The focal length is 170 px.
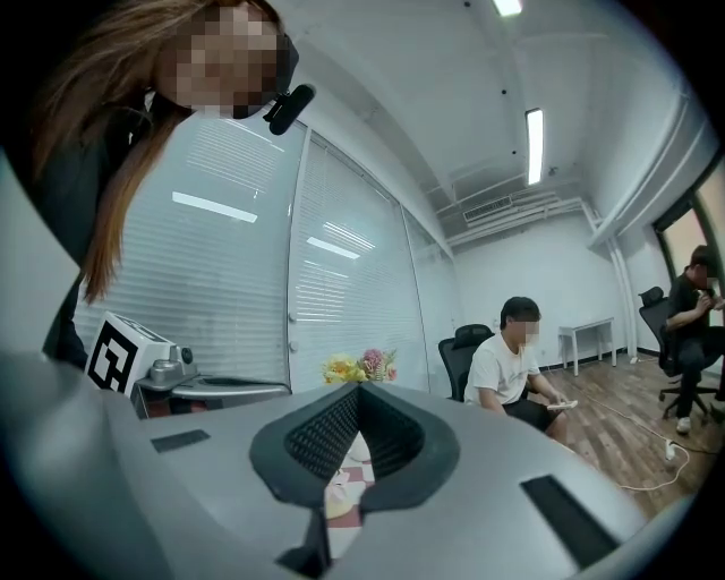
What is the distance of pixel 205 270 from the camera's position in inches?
15.34

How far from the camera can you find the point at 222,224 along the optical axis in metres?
0.438

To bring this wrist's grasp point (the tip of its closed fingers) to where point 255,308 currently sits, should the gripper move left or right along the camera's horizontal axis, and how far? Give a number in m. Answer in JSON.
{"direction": "left", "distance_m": 0.330}

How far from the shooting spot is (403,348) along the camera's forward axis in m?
1.058

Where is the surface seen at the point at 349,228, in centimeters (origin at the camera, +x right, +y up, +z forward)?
(-7.7, 38.3, 91.1)

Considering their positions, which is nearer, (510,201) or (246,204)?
(246,204)

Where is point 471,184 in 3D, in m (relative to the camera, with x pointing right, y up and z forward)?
(1.879, 1.960, 2.359)

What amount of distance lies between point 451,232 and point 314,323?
3.510m

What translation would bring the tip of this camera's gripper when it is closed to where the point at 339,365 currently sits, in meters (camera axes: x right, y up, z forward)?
(-0.060, -0.137, 0.349)

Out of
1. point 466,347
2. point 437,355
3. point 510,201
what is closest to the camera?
point 466,347

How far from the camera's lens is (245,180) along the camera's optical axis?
505 millimetres

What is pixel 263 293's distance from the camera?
510 millimetres

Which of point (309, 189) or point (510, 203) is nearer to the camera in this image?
point (309, 189)

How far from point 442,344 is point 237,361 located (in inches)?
51.86

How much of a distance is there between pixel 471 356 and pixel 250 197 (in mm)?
1646

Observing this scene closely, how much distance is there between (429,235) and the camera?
219.2cm

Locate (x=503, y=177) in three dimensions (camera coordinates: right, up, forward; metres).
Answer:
(2.413, 2.065, 2.094)

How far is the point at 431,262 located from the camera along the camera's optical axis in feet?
6.346

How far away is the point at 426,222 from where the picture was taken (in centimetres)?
218.2

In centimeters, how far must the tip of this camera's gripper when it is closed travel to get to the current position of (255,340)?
48.6

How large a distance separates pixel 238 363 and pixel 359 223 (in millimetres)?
926

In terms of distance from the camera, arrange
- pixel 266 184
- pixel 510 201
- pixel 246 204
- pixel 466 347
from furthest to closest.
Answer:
pixel 510 201 > pixel 466 347 > pixel 266 184 > pixel 246 204

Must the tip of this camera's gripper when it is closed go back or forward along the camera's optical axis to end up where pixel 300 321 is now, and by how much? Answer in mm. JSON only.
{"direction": "forward", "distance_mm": 468}

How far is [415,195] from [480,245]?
1.875 meters

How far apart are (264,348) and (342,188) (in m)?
0.972

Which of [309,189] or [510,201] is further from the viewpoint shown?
[510,201]

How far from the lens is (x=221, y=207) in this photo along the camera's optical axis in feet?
1.432
